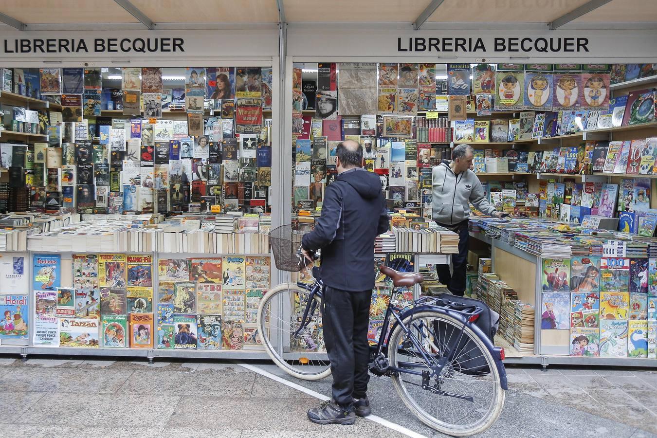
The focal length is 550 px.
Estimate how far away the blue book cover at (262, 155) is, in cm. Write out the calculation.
Edges: (263, 145), (263, 167)
Actual size: about 18.5 cm
Apparent size = 167 - 145 = 22 px
Depth = focal length * actual size / apparent size = 550 * 18.5 / 22 = 462.5 cm
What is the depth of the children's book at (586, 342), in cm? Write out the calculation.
Edges: (570, 342), (599, 342)
Actual size: about 22.8 cm
Apparent size = 599 - 570 = 29 px
Depth = focal length * actual size / apparent size = 550 * 22.8 / 29 = 432.4 cm
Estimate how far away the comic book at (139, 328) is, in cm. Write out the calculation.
Edges: (141, 313), (141, 348)
Actual size: about 27.9 cm
Apparent size = 348 - 313 = 35 px
Depth = focal length * actual size / apparent size = 550 * 27.9 / 35 = 438.4 cm
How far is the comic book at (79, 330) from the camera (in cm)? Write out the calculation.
Edges: (59, 332), (99, 332)
Actual size: about 31.4 cm
Apparent size = 99 - 59 = 40 px
Depth = focal length * actual size / apparent size = 550 * 31.4 / 40 = 431.8 cm
